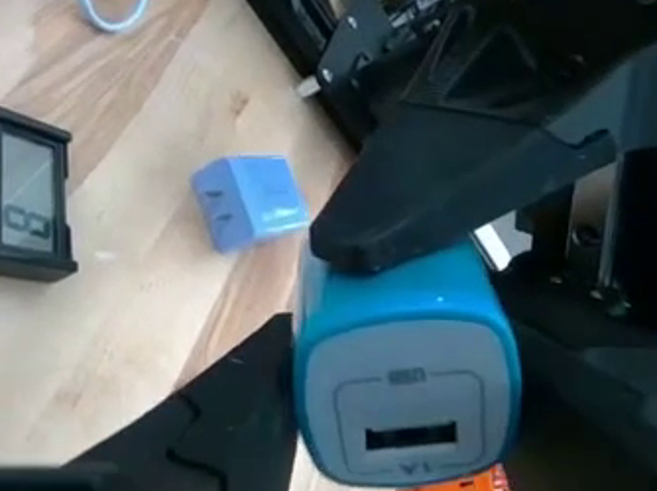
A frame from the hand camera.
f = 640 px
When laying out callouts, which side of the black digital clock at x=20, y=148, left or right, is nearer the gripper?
Right.
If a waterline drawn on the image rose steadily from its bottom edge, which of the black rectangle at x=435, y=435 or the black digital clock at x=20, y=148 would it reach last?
The black digital clock.
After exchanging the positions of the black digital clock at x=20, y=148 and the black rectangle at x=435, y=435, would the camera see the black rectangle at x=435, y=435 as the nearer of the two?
No.
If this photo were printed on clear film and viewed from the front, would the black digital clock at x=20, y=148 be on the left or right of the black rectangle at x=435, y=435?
Left.
